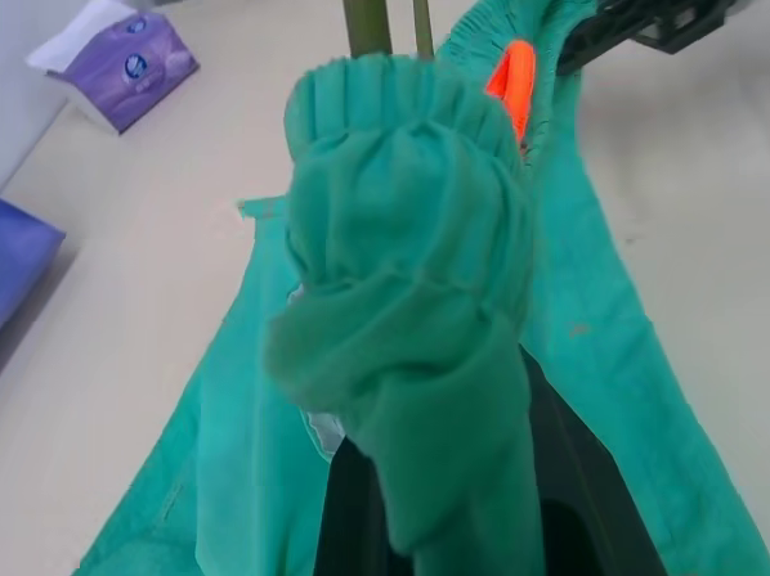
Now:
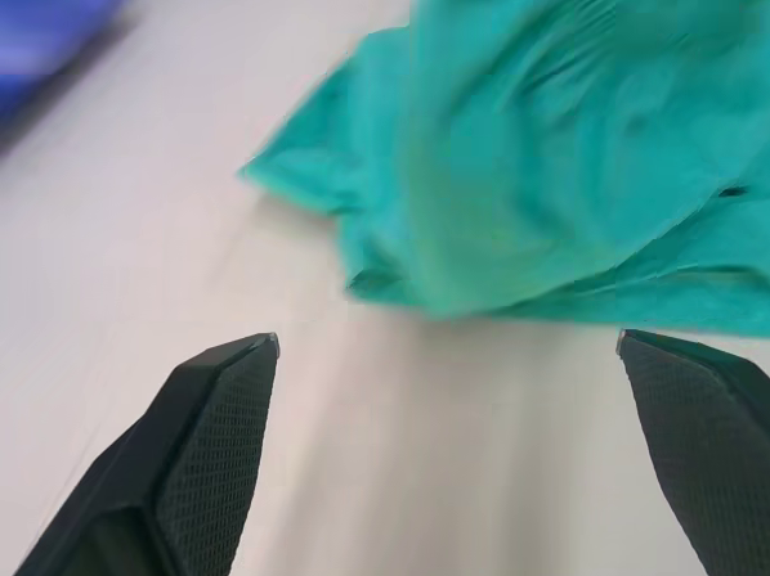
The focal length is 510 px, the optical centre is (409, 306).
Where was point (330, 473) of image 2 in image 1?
out of view
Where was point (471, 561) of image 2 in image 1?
out of view
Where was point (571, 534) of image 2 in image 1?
out of view
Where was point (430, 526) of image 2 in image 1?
out of view
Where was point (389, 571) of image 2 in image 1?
out of view
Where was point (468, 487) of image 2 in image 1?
out of view
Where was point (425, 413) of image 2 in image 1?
out of view
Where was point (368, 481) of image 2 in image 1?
out of view
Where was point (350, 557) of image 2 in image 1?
out of view
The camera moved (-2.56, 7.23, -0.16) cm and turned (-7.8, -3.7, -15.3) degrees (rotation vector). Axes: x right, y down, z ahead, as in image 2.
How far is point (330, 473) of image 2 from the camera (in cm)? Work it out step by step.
In image 1: out of view, so can't triangulate
Estimated depth ≈ 19.5 cm
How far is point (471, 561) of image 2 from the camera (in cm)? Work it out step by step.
In image 1: out of view, so can't triangulate
Estimated depth ≈ 17.0 cm
